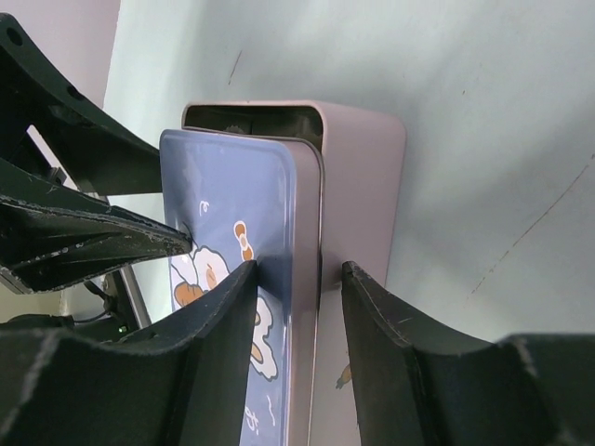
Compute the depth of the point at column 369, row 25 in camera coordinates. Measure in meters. 0.174 meters
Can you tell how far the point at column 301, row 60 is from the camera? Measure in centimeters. 21.1 centimeters
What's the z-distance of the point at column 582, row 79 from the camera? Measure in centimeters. 11.6 centimeters
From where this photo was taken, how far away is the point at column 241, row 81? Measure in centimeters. 25.6 centimeters
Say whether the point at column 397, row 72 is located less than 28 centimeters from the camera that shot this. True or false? true
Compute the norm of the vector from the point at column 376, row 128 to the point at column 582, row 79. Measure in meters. 0.069 meters
